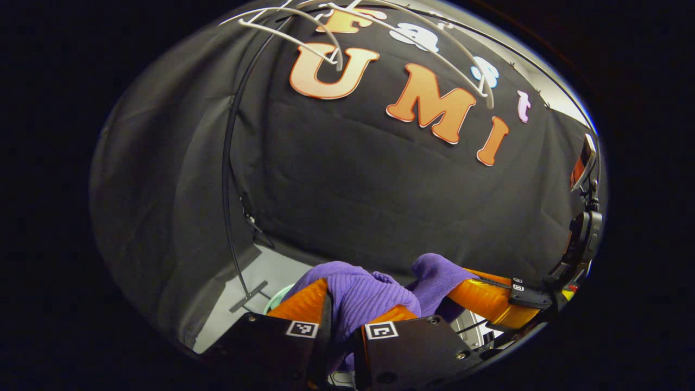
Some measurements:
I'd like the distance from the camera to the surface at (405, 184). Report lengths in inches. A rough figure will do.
28
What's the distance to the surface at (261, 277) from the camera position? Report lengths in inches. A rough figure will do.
32
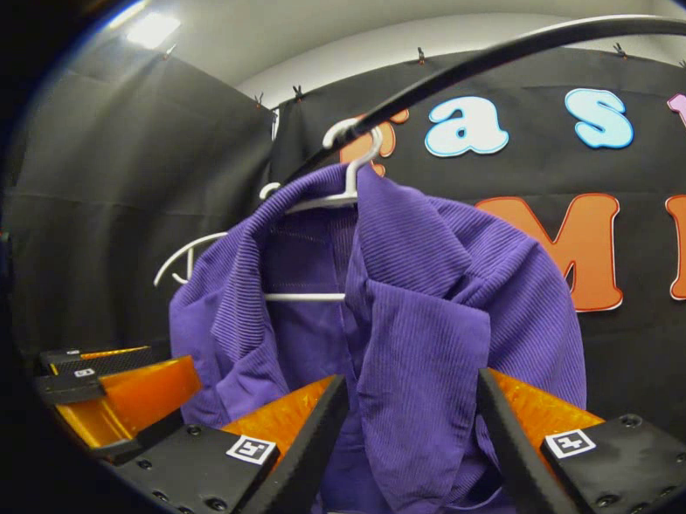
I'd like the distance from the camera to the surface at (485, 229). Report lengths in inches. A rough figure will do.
9
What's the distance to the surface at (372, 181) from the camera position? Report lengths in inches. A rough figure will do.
10
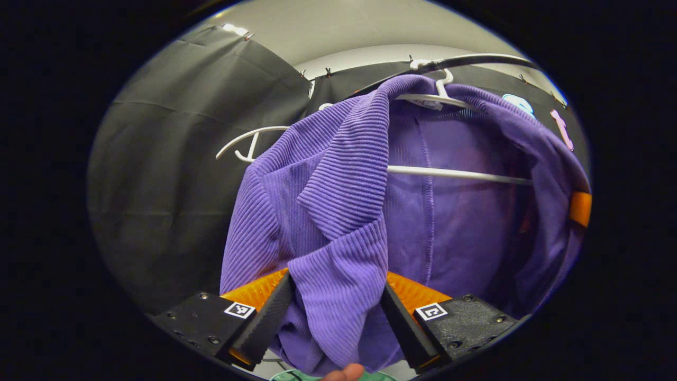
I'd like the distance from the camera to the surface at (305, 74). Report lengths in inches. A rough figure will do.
37
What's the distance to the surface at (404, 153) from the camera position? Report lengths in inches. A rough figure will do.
6
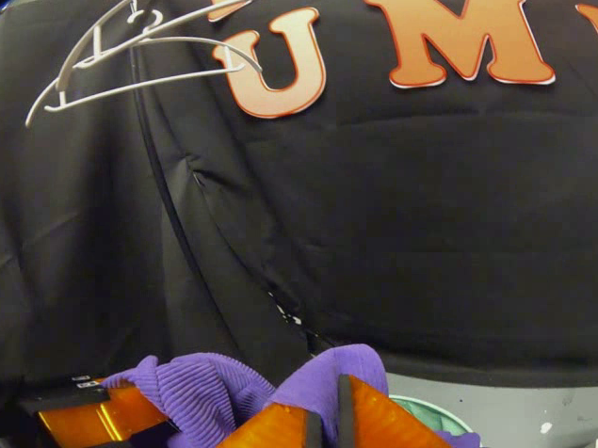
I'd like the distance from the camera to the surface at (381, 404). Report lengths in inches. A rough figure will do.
4
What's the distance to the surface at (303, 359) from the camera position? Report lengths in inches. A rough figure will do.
40
